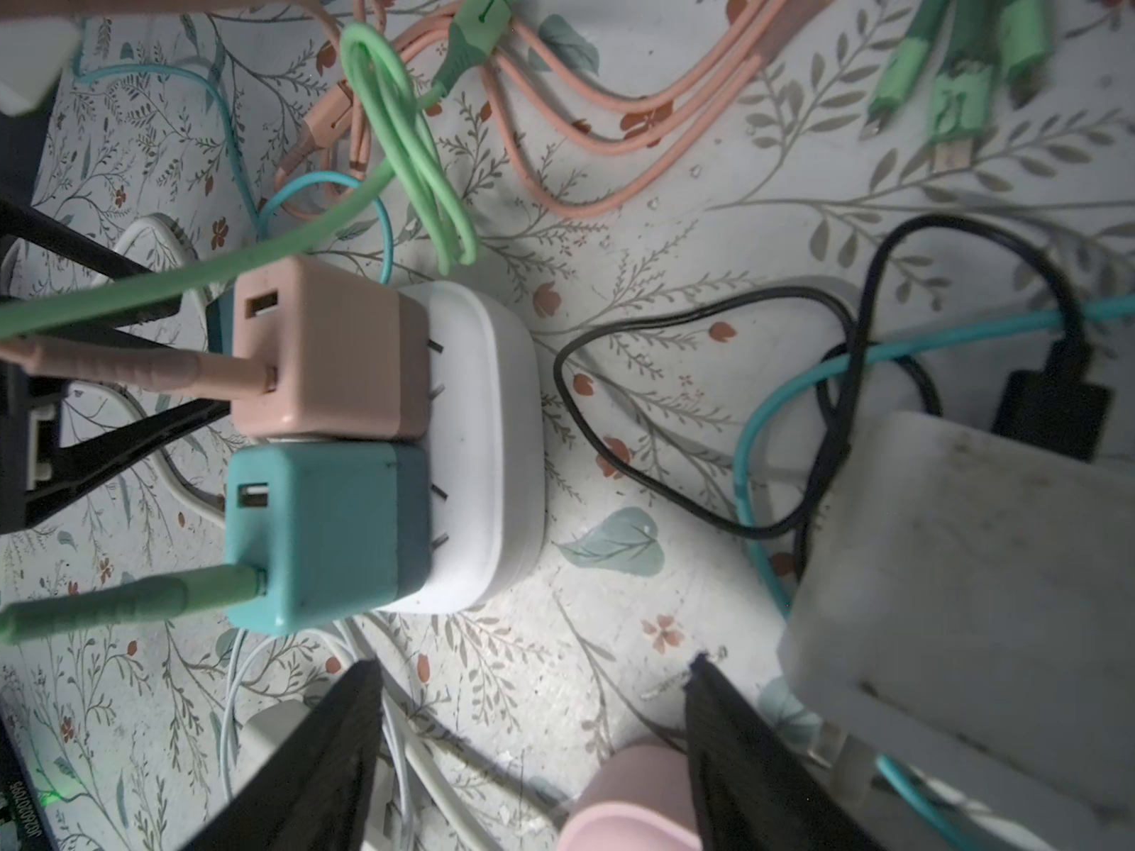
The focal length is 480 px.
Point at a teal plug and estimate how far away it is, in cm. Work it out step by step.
Location: (328, 506)
Opposite edges: (225, 539), (429, 536)
Size in the image = sqrt((429 - 225)^2 + (539 - 536)^2) = 204 px
True size ≈ 5.1 cm
Depth = focal length * true size / size in the image = 480 * 5.1 / 204 = 12.0 cm
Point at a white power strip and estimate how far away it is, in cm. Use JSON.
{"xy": [484, 438], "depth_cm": 13.8}
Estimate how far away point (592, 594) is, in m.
0.151
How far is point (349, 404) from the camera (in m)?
0.119
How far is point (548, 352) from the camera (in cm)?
16.4
